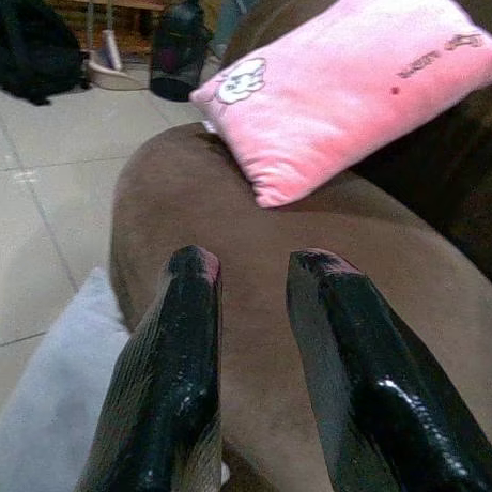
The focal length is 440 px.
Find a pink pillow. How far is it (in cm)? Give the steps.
Location: (394, 54)
Edges: (230, 147), (467, 14)
Apparent size = sqrt((467 - 230)^2 + (147 - 14)^2) = 272 px
Physical size ≈ 36.4 cm
Depth = focal length * physical size / apparent size = 440 * 36.4 / 272 = 58.9 cm
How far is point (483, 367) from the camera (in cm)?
48.9
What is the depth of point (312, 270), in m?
0.085
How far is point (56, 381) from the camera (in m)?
0.440
